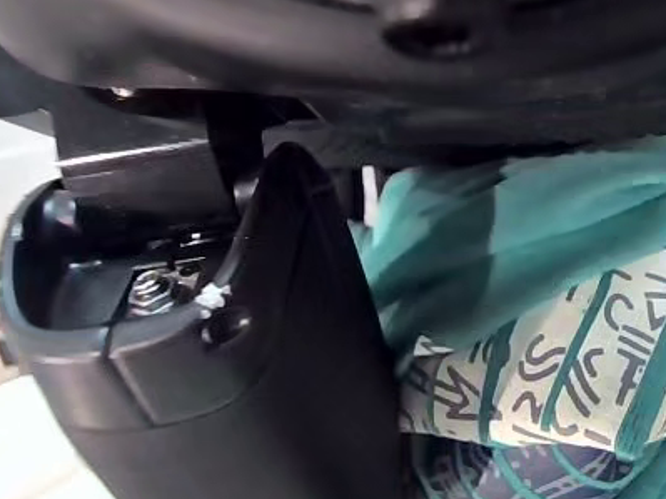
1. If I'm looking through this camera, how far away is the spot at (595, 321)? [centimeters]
I'd say 7.6 centimeters.
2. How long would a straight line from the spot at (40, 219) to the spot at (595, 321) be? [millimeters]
Looks like 80 millimeters.
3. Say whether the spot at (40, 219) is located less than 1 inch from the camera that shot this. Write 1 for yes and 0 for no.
0
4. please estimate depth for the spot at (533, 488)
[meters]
Roughly 0.080 meters from the viewpoint.
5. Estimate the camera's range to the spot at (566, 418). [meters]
Close to 0.073 meters.
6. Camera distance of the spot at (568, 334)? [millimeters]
Its depth is about 77 millimeters.
